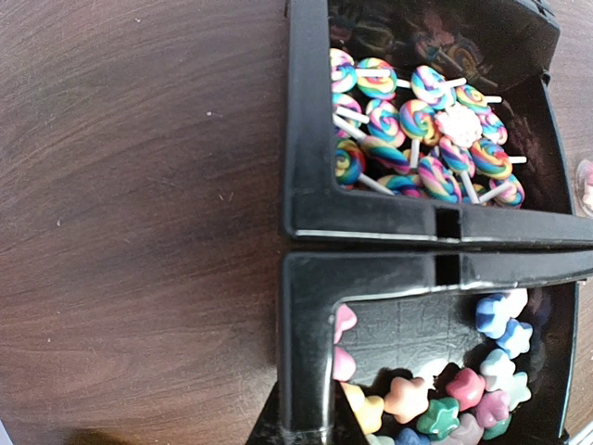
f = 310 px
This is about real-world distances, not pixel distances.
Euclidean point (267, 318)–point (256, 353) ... 2.5 centimeters
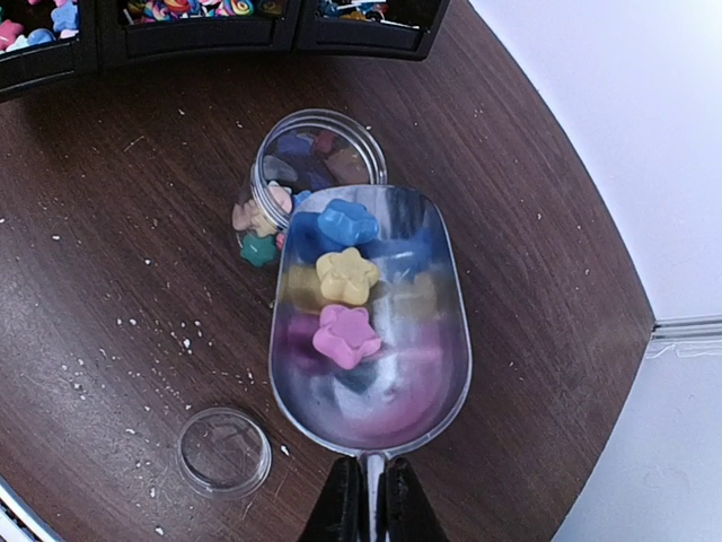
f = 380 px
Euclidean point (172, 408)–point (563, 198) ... 47.8 centimeters
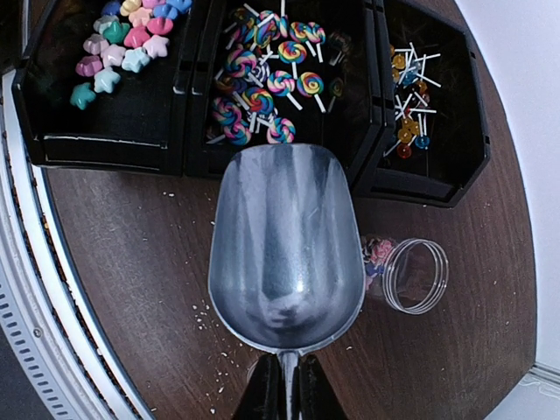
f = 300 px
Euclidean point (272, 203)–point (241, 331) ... 5.7 centimeters
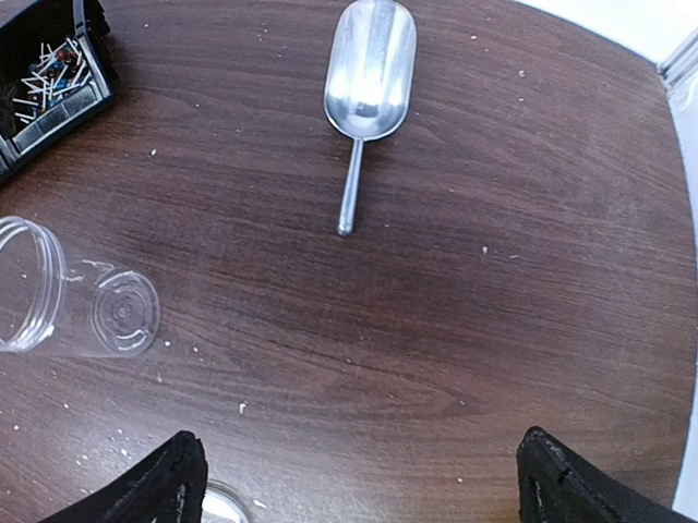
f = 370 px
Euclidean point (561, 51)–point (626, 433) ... 37.4 centimeters
